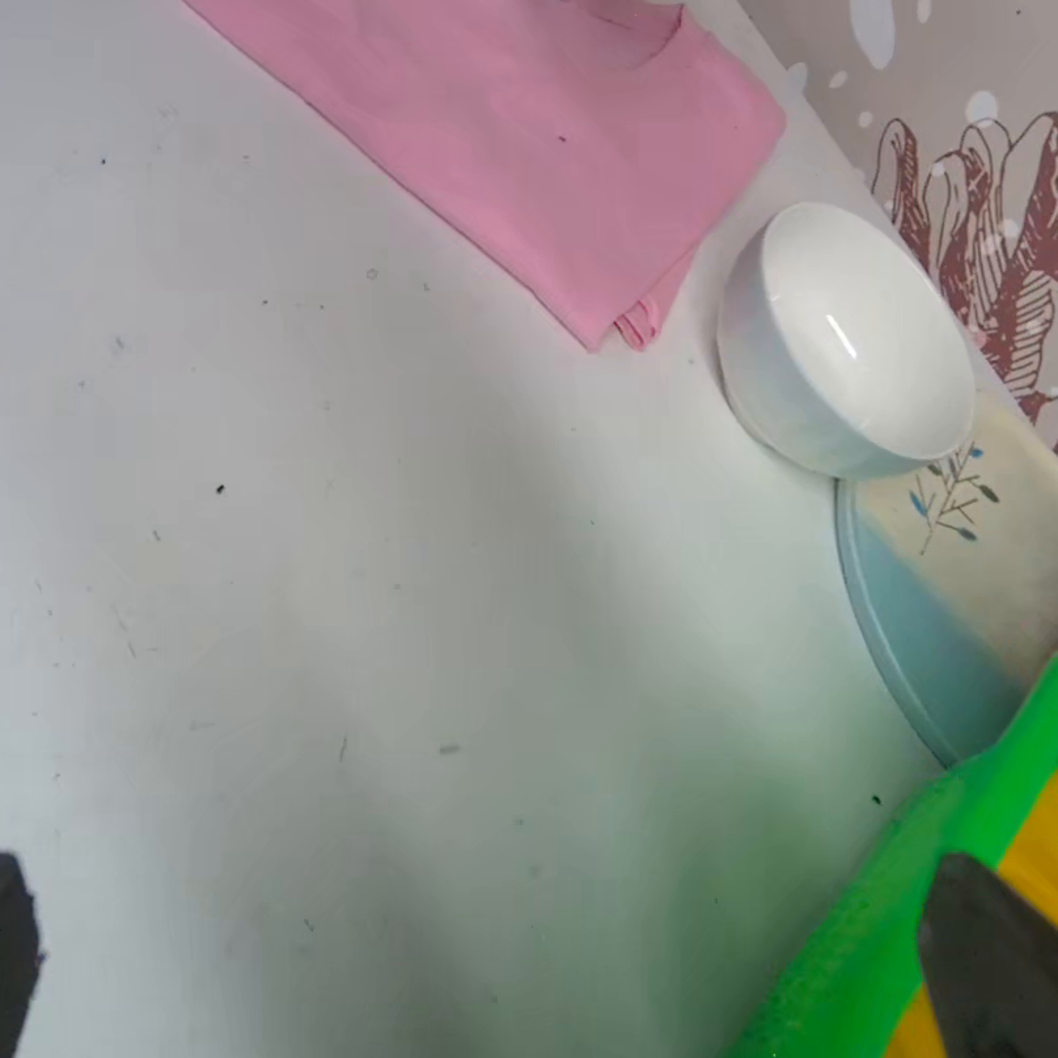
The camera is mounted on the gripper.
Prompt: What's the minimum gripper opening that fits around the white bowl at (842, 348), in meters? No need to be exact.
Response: ~0.12 meters

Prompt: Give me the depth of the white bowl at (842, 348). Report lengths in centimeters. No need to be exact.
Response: ~42 centimeters

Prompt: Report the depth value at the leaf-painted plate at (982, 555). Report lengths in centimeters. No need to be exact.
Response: ~43 centimeters

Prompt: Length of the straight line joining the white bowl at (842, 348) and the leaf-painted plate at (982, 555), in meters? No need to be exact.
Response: ~0.12 meters

